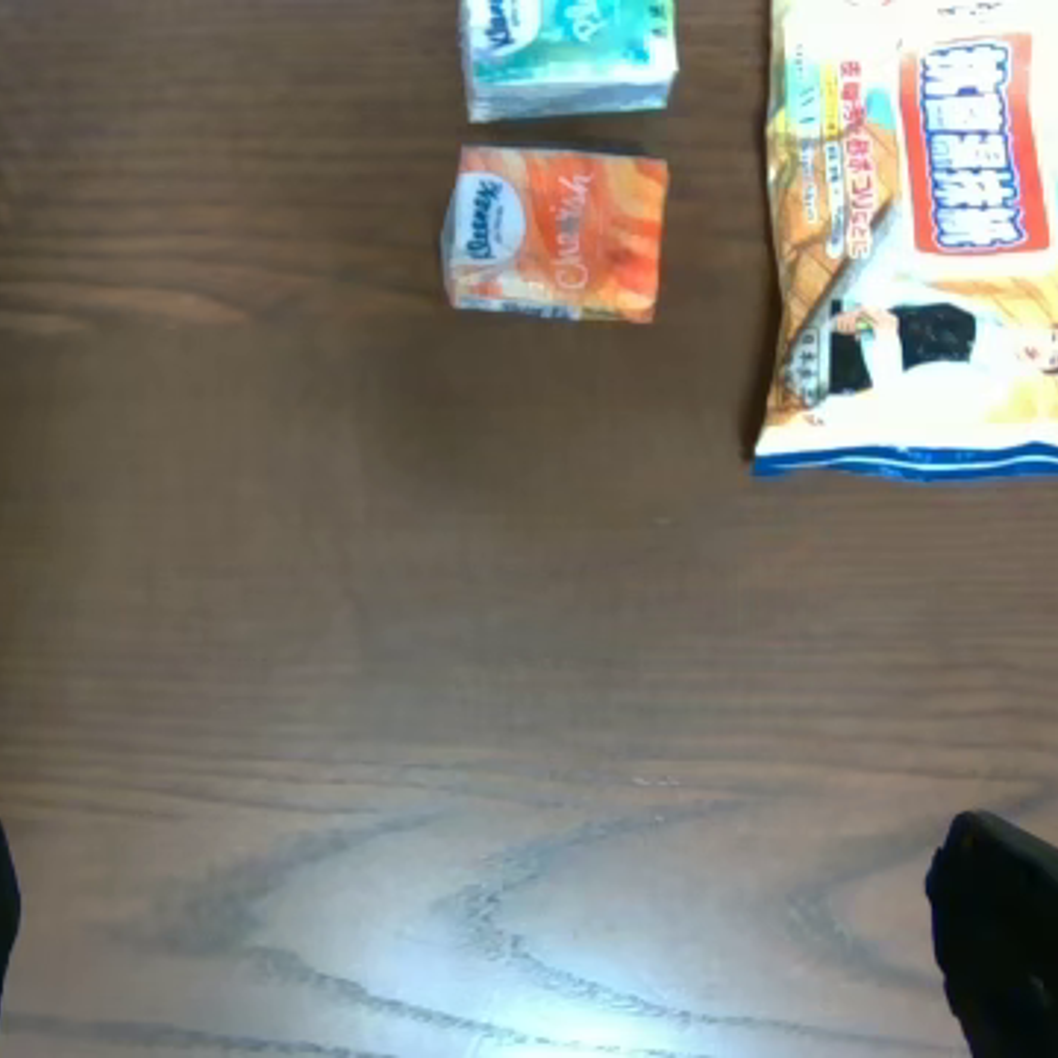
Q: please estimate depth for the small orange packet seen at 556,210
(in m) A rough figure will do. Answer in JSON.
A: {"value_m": 0.33}
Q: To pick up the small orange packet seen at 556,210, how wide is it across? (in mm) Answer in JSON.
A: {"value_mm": 73}
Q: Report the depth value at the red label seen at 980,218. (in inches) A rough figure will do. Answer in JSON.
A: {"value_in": 12}
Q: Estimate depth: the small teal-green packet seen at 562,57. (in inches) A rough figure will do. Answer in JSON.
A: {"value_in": 13}
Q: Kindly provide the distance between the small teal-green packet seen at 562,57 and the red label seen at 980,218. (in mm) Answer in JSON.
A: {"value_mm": 150}
